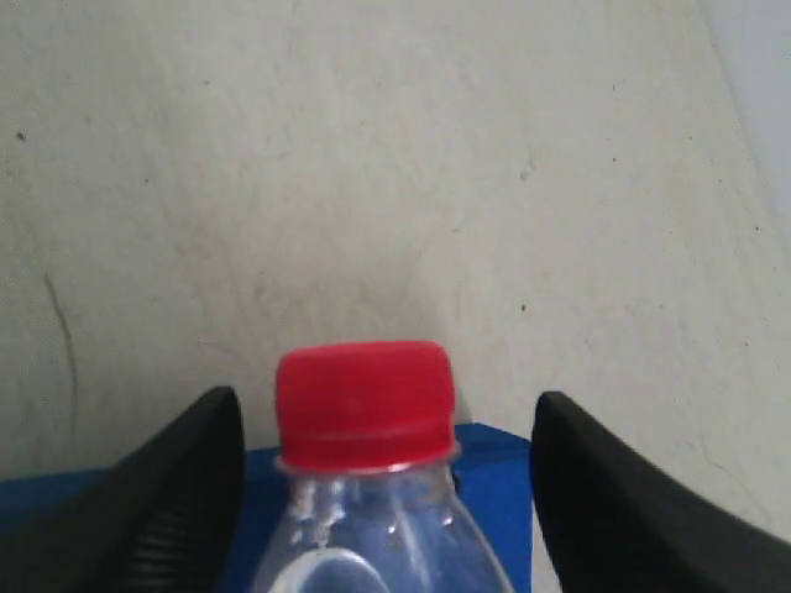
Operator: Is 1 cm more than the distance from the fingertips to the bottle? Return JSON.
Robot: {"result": false}
